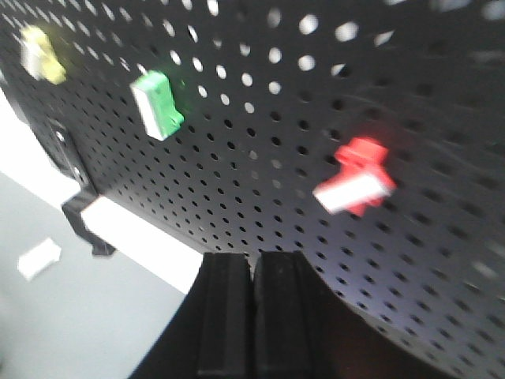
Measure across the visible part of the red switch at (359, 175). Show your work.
Physical size ≈ 4.4 cm
Endpoints: (323, 207), (388, 151)
Size in the image = √((388 − 323)² + (207 − 151)²) = 86 px
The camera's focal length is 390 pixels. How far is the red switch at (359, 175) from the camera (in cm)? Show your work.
Depth = focal length × physical size / size in the image = 390 × 4.4 / 86 = 20.0 cm
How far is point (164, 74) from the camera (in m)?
0.249
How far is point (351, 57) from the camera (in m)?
0.169
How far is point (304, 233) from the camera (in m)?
0.259
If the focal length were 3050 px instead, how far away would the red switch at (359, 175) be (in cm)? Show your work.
Depth = focal length × physical size / size in the image = 3050 × 4.4 / 86 = 156.0 cm
